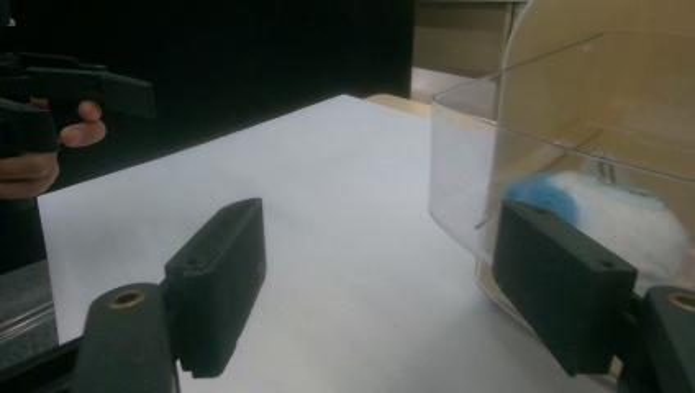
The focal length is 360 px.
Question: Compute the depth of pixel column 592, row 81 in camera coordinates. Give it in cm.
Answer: roughly 22.6 centimeters

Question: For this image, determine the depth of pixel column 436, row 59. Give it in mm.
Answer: roughly 2007 millimeters

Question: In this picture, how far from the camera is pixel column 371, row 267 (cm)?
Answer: roughly 29.6 centimeters

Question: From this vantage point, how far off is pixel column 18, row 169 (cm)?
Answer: roughly 25.3 centimeters

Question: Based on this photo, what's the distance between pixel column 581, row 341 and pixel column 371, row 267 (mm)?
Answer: roughly 236 millimeters

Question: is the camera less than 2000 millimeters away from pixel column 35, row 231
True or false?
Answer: true

